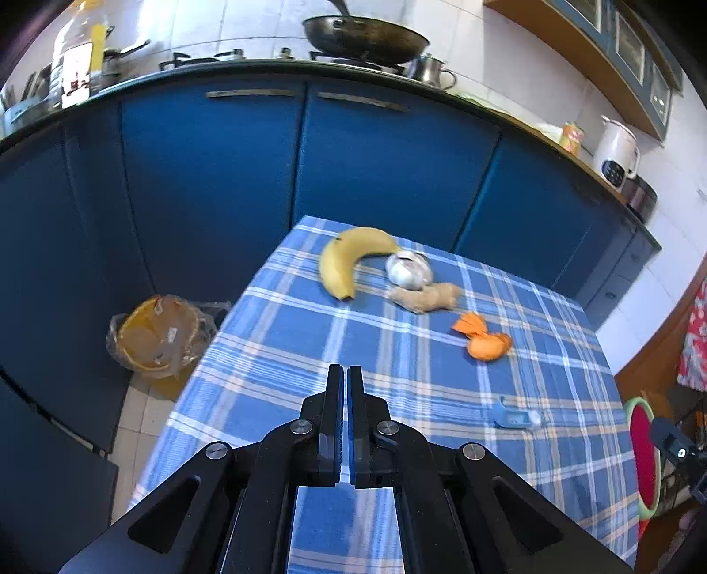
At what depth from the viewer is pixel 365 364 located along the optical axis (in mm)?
235

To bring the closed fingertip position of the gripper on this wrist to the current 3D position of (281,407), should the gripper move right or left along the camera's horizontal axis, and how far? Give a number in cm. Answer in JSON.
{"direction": "left", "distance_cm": 5.0}

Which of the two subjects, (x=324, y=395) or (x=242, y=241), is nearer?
(x=324, y=395)

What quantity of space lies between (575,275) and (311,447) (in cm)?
107.1

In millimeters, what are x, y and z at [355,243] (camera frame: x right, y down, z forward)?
(9, -70, 322)

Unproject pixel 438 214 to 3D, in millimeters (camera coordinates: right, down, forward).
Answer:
(196, -189, 549)

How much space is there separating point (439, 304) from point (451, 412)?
125 mm

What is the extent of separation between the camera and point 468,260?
1.330ft

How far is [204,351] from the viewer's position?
59.5 cm

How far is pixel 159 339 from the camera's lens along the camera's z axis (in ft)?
1.77

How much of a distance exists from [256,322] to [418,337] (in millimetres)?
159

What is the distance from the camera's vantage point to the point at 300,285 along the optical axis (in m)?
0.29

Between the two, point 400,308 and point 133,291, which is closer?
point 400,308

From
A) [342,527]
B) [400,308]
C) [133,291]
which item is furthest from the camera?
[133,291]

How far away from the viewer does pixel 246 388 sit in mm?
197

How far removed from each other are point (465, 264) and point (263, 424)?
0.36 meters

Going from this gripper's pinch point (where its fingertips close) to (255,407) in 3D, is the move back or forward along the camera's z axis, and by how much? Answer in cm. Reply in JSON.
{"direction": "forward", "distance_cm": 5.6}

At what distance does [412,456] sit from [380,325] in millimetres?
209

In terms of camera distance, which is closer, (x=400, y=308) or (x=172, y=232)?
(x=400, y=308)

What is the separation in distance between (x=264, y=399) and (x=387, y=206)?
1.488 feet

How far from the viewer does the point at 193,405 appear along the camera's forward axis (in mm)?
173

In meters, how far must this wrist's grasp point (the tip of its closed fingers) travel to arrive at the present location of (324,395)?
0.03

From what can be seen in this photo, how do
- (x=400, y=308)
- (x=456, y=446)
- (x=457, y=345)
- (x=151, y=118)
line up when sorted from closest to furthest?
(x=456, y=446) < (x=457, y=345) < (x=400, y=308) < (x=151, y=118)

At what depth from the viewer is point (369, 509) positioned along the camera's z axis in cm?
14.5

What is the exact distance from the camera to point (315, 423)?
0.08 metres

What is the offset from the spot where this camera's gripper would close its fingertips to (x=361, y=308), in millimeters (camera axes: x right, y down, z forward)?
(15, -28, 155)

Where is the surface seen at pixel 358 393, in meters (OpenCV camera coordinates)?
(0.004, 0.035, 0.099)
